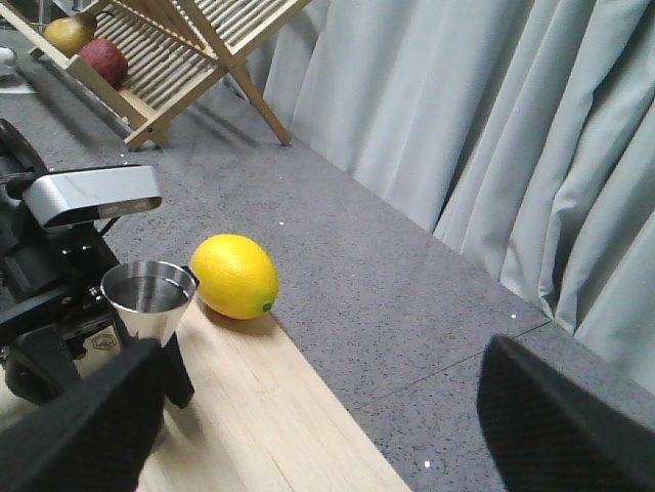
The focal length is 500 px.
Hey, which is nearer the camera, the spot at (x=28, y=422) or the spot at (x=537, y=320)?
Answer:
the spot at (x=28, y=422)
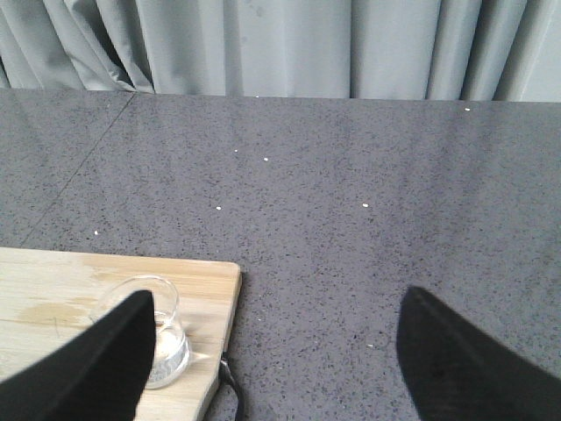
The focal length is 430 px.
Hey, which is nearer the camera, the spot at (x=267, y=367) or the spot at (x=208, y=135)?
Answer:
the spot at (x=267, y=367)
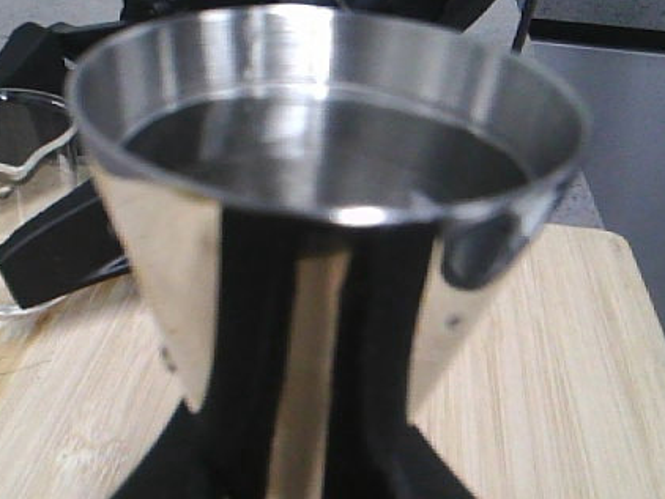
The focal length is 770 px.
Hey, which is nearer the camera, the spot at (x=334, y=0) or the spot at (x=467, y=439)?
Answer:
the spot at (x=467, y=439)
